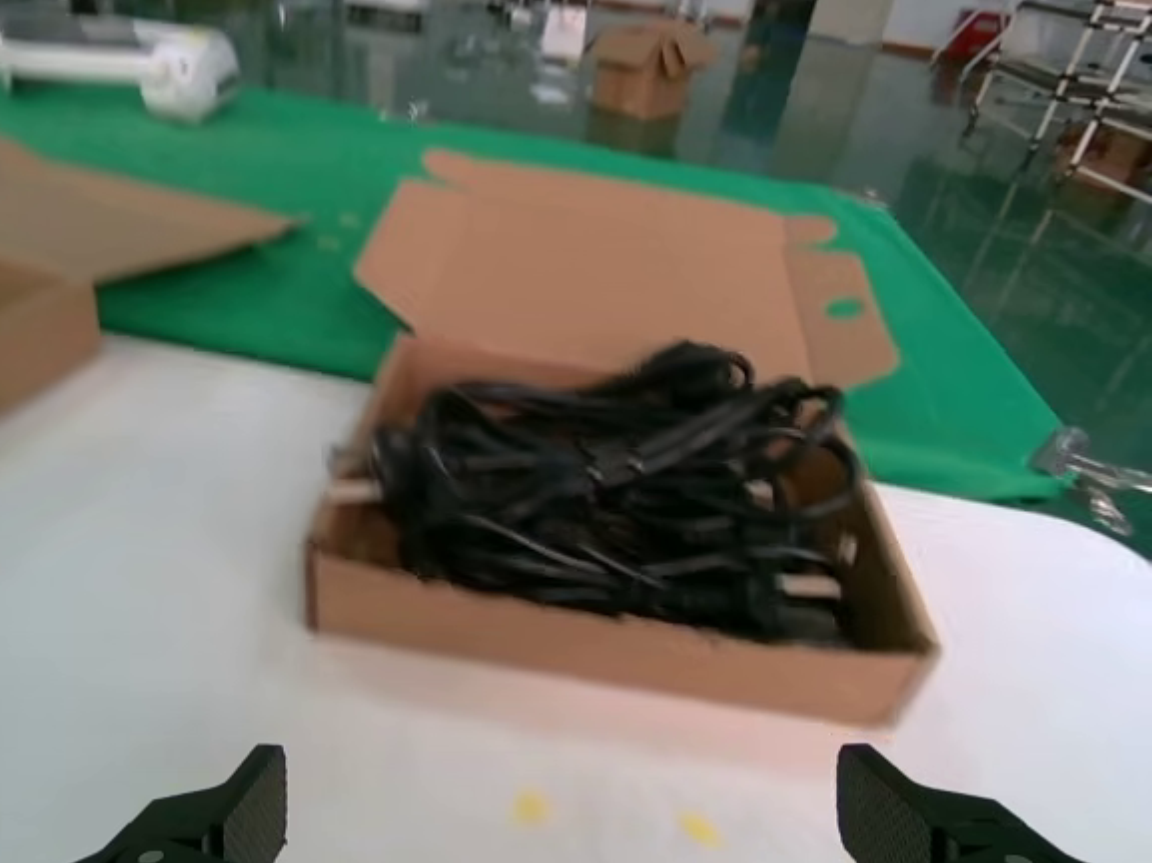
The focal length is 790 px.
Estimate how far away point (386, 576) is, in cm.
29.0
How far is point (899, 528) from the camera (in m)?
0.428
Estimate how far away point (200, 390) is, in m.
0.453
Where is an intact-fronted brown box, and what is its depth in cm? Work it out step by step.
Pixel: (647, 58)
Edges: (598, 72), (700, 68)
Span in the image = sqrt((700 - 598)^2 + (72 - 68)^2) = 102 px
Actual span: about 43.6 cm
Distance from the camera = focal length * actual span / span in the image = 790 * 43.6 / 102 = 337.7 cm
